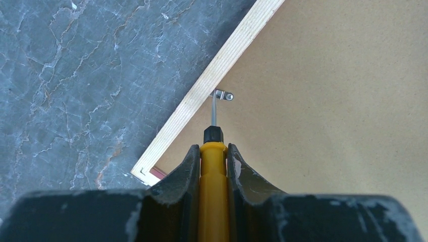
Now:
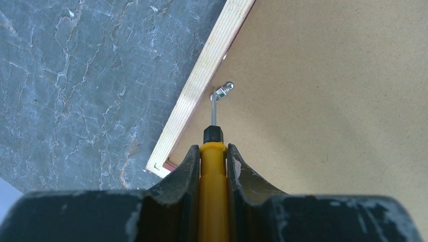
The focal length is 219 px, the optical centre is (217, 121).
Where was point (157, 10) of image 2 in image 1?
[168, 18]
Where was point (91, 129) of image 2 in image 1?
[72, 127]
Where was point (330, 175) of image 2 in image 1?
[309, 190]
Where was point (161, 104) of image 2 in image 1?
[156, 109]
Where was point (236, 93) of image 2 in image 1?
[235, 104]
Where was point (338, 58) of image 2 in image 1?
[328, 86]
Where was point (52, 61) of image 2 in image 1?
[40, 50]
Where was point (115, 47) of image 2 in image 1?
[117, 46]
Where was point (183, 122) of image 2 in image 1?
[179, 129]
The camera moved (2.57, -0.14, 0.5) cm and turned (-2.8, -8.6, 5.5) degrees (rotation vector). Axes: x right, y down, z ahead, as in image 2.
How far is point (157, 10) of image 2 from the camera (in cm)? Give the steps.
In image 1: (168, 18)
Lens distortion: small
Without the rotation = (168, 18) rotated by (2.8, 8.6, -5.5) degrees = (191, 11)
Disparity in x = 191 - 157 = 34 px
Pixels from centre = 191 - 217 = -26 px
Depth = (focal length × move right - pixels from centre × move ahead) / disparity = (219 × 2.57 - (-26) × 0.5) / 34 = (562.83 - (-13)) / 34 = 575.83 / 34 = 16.9 cm
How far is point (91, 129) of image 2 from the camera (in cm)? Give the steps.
In image 1: (72, 127)
Lens distortion: small
Without the rotation = (72, 127) rotated by (2.8, 8.6, -5.5) degrees = (116, 127)
Disparity in x = 116 - 91 = 25 px
Pixels from centre = 116 - 217 = -101 px
Depth = (focal length × move right - pixels from centre × move ahead) / disparity = (219 × 2.57 - (-101) × 0.5) / 25 = (562.83 - (-50.5)) / 25 = 613.33 / 25 = 24.5 cm
